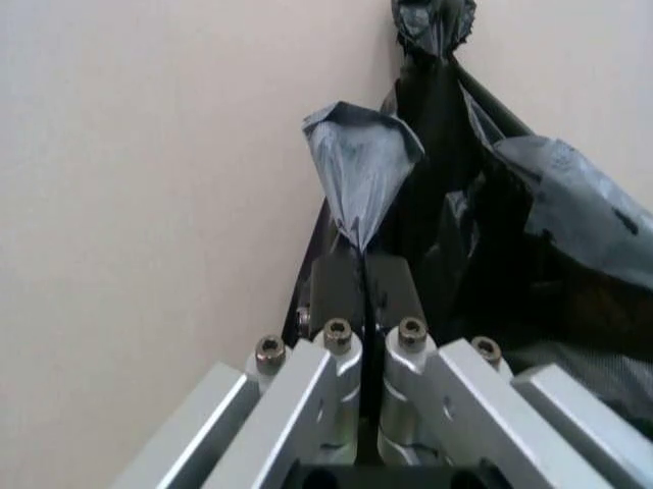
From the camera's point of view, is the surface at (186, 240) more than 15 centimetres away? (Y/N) Y
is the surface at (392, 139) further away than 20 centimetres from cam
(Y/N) N
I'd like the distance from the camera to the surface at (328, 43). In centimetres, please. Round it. 33 centimetres
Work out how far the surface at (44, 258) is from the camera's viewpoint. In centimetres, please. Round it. 29 centimetres
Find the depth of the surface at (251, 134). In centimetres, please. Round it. 33 centimetres
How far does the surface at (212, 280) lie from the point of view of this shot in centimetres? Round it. 34 centimetres
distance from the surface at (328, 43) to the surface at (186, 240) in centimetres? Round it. 20 centimetres
